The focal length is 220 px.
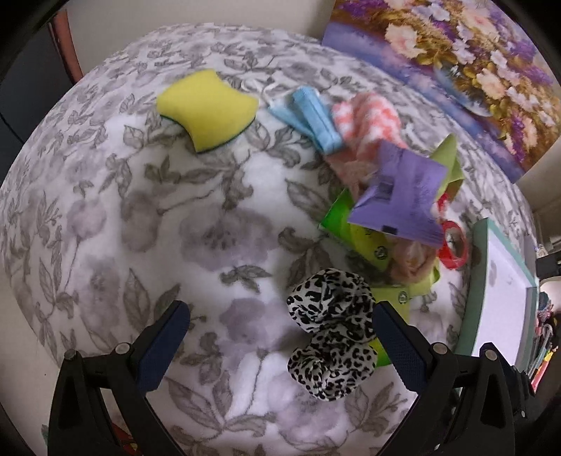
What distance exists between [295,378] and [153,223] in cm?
16.6

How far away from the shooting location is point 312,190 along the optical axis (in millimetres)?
191

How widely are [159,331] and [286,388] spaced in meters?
0.115

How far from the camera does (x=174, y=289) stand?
151 mm

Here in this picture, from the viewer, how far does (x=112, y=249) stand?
15.1 cm

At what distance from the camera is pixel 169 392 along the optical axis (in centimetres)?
12.5

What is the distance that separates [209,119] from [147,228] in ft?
0.369

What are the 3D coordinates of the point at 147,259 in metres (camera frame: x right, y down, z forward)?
(-0.110, 0.015, 0.154)

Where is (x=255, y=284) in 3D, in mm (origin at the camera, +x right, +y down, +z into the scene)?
(-18, 33, 161)

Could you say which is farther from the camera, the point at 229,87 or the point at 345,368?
the point at 229,87

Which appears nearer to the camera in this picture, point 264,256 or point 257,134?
point 264,256

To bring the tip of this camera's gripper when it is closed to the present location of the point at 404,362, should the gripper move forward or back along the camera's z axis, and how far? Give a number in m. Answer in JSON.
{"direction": "back", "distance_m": 0.063}

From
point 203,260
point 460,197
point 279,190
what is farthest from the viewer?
point 460,197

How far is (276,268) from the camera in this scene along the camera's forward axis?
0.546ft

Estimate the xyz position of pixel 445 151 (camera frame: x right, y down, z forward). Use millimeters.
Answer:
(145, -79, 135)

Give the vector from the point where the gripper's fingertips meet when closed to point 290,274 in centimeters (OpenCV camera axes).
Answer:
(0.8, -0.9, 3.6)

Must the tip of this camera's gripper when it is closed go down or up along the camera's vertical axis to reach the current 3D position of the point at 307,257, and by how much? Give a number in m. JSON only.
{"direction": "up", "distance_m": 0.021}

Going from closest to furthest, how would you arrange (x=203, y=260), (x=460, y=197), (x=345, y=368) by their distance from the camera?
(x=345, y=368) < (x=203, y=260) < (x=460, y=197)

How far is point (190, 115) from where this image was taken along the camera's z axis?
0.164 meters

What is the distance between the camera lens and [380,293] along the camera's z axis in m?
0.147

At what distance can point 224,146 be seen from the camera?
7.61 inches

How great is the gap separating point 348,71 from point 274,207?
1.026ft

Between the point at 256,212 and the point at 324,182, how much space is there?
0.072 m

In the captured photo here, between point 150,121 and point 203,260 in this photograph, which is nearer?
point 203,260

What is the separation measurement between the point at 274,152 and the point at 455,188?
0.617 feet

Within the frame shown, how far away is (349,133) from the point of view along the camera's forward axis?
18.0 cm

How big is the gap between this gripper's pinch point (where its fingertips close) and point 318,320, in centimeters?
3.2
